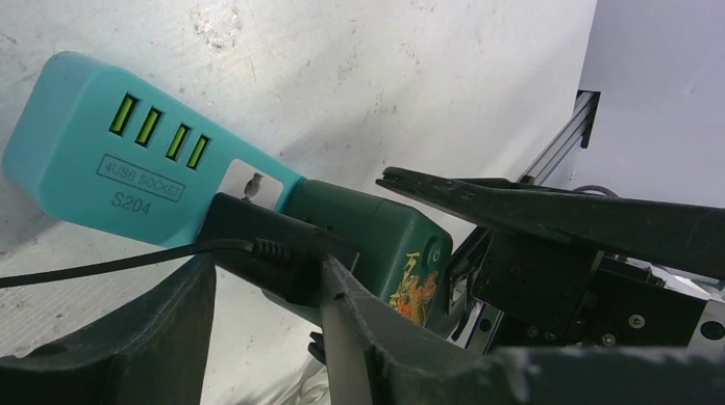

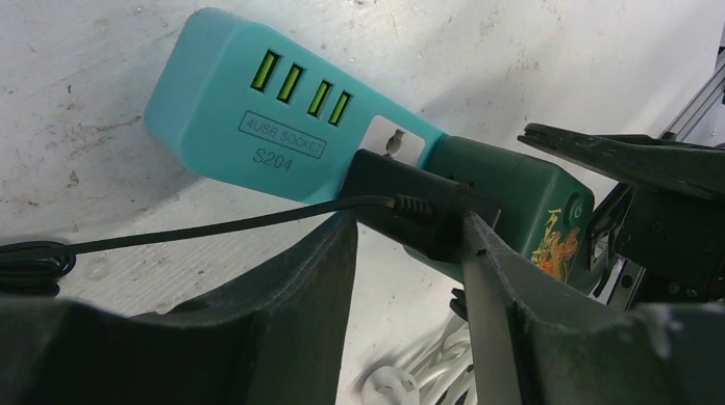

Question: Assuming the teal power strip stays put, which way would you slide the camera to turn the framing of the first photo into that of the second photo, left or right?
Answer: Left.

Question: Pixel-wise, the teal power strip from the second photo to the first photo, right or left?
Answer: Left.

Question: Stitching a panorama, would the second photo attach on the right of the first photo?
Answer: No.

